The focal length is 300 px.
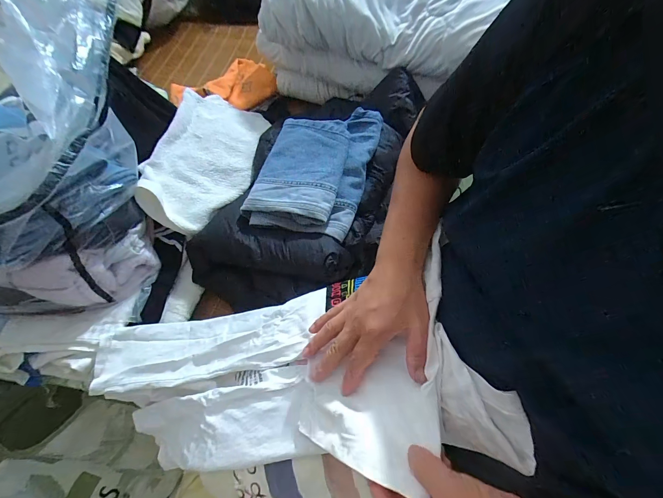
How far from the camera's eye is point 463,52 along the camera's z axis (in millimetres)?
562

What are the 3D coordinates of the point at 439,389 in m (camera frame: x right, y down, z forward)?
(0.103, 0.135, 0.287)

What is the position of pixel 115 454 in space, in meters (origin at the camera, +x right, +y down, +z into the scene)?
(-0.429, 0.406, 0.594)

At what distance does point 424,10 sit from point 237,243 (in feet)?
1.924

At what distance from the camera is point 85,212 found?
1.334 ft

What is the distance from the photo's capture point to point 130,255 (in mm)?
481

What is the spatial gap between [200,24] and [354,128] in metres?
0.901

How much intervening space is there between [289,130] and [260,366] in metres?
0.430

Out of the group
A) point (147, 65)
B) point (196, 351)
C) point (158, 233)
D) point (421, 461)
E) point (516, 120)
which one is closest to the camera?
point (421, 461)

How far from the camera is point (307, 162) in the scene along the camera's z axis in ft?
1.742

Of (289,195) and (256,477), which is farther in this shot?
(289,195)

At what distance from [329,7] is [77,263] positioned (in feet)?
2.062

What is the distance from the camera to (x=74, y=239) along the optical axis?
1.321 feet

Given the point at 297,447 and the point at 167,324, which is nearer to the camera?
the point at 297,447

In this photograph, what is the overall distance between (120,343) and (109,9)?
1.447 ft

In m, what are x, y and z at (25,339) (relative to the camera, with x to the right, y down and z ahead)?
(-0.472, 0.140, 0.462)

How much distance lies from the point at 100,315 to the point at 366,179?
1.634 ft

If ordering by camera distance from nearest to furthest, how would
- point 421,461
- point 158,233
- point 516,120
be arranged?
point 421,461, point 516,120, point 158,233

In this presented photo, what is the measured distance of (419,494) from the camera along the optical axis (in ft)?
0.752

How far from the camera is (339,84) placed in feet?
2.298

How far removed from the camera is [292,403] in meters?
0.363

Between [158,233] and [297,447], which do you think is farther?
[158,233]

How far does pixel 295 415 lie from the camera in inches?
13.98
